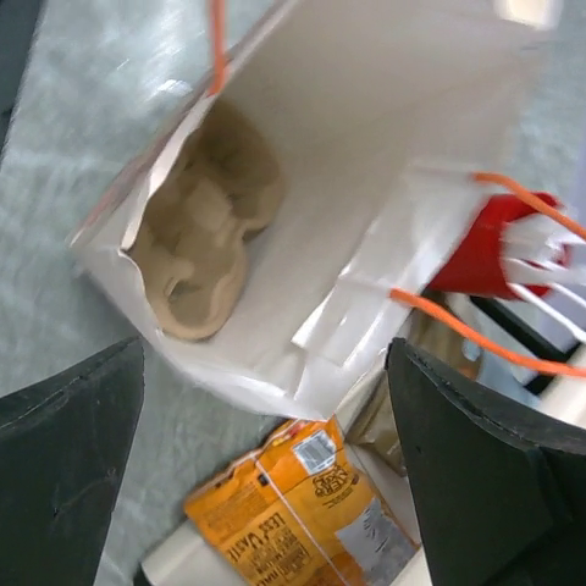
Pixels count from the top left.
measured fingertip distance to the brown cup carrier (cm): 24
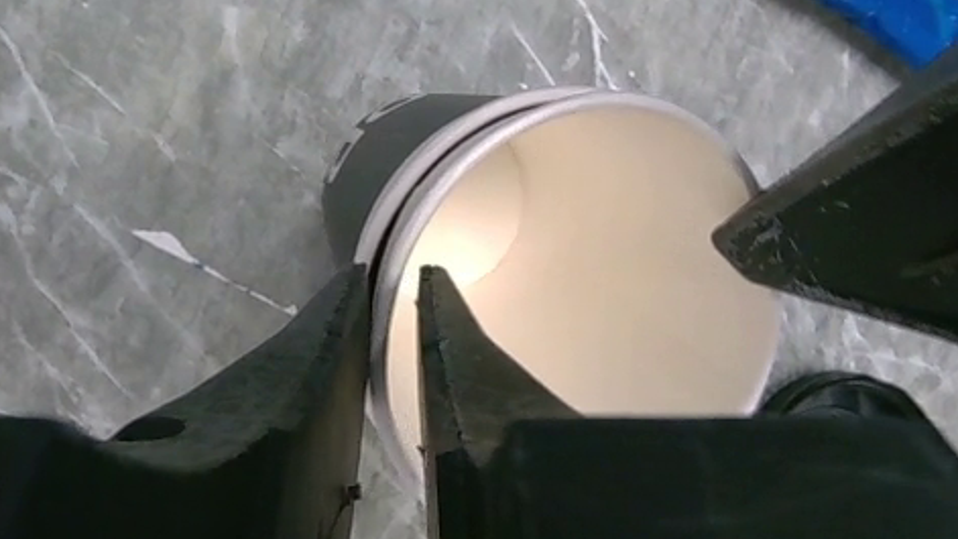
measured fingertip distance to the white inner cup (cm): 8
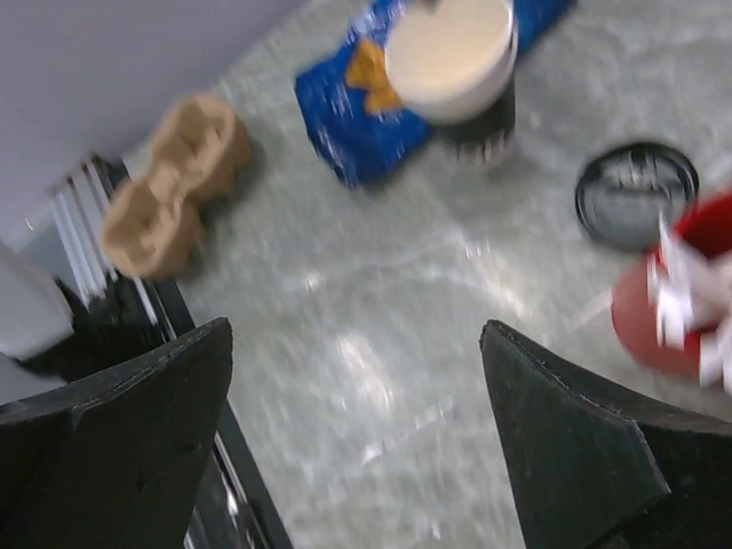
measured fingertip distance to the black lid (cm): 35
